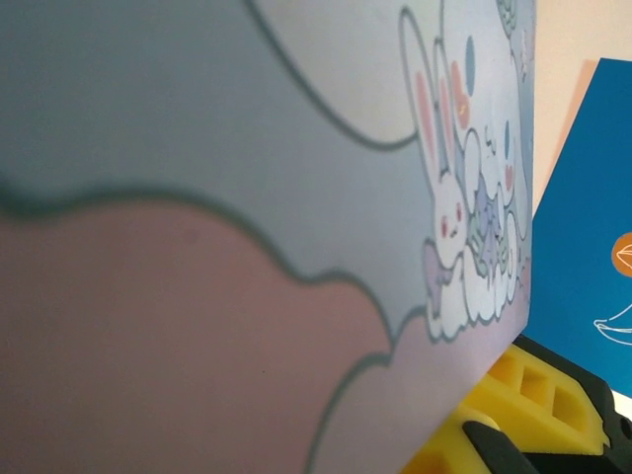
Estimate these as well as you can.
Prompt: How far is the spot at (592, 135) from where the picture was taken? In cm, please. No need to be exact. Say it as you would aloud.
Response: Fifty-two centimetres

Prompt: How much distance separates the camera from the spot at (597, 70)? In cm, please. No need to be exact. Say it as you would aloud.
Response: Fifty-one centimetres

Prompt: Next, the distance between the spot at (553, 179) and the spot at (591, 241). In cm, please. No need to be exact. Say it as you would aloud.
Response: Ten centimetres

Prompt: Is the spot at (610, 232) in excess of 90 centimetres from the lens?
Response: No

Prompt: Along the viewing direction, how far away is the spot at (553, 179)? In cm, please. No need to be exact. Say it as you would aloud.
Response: Fifty-five centimetres

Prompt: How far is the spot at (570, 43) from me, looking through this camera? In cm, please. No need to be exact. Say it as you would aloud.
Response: Fifty-two centimetres

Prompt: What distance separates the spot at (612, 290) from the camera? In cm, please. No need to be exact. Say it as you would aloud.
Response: Fifty-three centimetres

